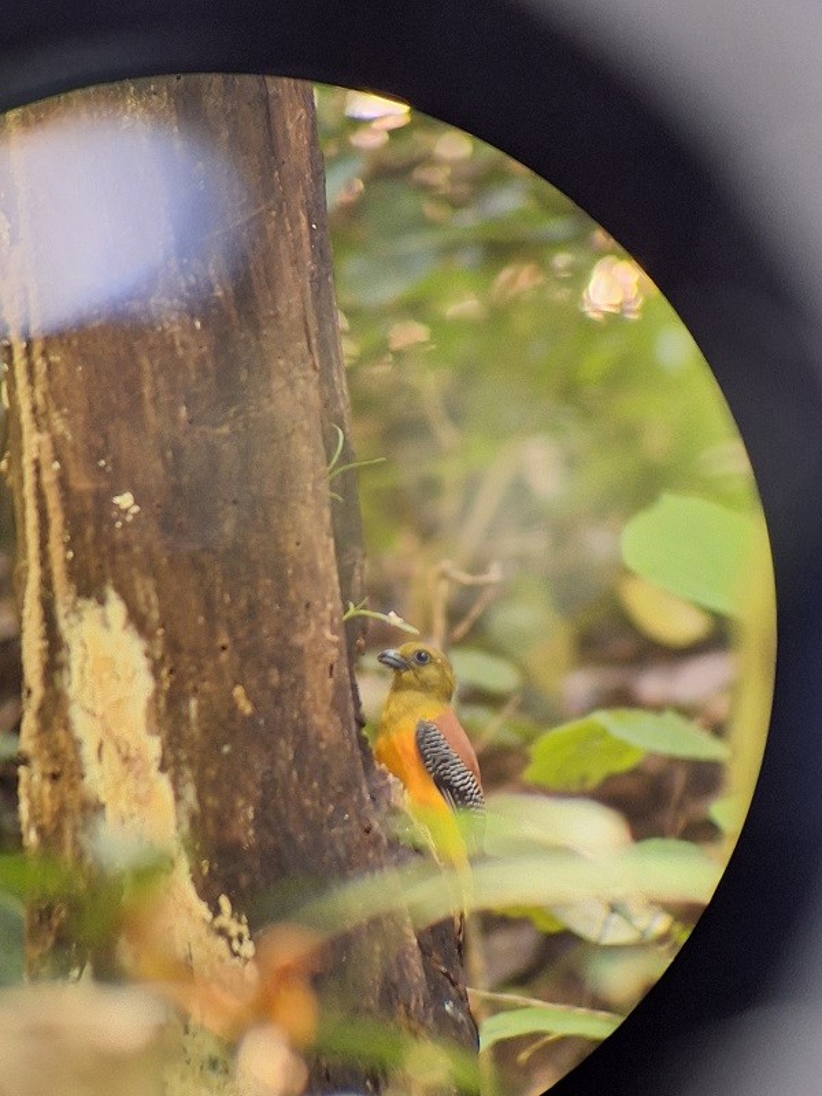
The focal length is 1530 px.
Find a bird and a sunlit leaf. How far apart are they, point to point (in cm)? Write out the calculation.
Bird: at (429, 748), depth ≈ 99.6 cm
Sunlit leaf: at (552, 825), depth ≈ 100.6 cm
Gap in the image plane ≈ 9.6 cm
Depth gap = 100.6 - 99.6 = 1.0 cm
Straight-line distance = sqrt(gap in the image plane^2 + depth gap^2) = sqrt(9.6^2 + 1.0^2) = 9.7 cm
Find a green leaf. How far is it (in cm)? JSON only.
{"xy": [617, 747], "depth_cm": 101.1}
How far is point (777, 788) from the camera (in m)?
1.05
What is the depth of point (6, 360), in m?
0.99
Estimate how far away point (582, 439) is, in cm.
101.9
